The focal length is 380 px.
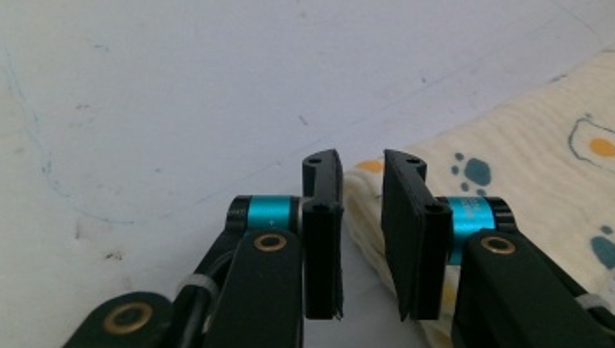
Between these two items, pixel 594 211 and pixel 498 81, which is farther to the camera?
pixel 498 81

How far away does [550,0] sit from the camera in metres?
0.234

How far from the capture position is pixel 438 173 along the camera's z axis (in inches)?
5.08

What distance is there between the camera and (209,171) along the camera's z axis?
14.4cm

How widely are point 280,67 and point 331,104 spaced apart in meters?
0.031

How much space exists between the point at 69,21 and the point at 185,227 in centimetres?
12.3

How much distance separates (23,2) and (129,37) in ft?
0.182

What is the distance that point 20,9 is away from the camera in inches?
7.12

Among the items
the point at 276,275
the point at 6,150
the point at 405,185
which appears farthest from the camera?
the point at 6,150

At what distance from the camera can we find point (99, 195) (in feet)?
0.442

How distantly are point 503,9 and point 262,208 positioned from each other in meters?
0.217

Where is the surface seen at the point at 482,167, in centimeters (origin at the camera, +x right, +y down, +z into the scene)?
(6.2, -0.2, 13.1)

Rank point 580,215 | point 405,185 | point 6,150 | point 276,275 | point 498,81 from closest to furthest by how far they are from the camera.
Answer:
point 276,275 < point 405,185 < point 580,215 < point 6,150 < point 498,81

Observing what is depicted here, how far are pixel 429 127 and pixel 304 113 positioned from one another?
0.055 m

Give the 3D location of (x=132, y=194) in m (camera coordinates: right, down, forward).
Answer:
(-0.061, 0.007, 0.136)

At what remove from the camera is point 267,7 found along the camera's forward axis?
0.200 meters

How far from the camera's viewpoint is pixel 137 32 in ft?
0.591

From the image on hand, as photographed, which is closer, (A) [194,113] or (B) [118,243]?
(B) [118,243]

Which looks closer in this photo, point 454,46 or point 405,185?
point 405,185

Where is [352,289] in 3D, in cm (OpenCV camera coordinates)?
(1.5, 3.8, 12.5)

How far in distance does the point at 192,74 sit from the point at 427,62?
0.114m

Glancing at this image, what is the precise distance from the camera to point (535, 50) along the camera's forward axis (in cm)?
20.4

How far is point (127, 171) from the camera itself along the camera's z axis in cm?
14.1
